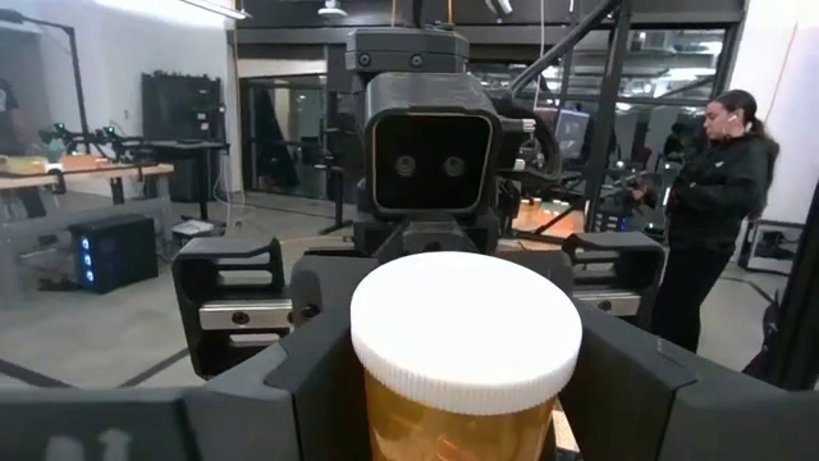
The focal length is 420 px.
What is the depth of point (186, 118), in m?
4.51
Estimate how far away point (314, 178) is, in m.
5.66
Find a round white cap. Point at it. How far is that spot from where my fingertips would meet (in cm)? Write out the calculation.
Where the fingertips would meet: at (452, 307), depth: about 11.0 cm
Round white cap: at (467, 328), depth: about 7.5 cm
Ahead = object depth - fingertip depth = 7.5 - 11.0 = -3.5 cm
Right of the fingertips: about 0.0 cm
Down from the fingertips: about -0.2 cm
Straight-line distance = sqrt(ahead^2 + right^2 + down^2) = sqrt((-3.5)^2 + 0.0^2 + (-0.2)^2) = 3.5 cm
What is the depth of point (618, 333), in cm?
7.6
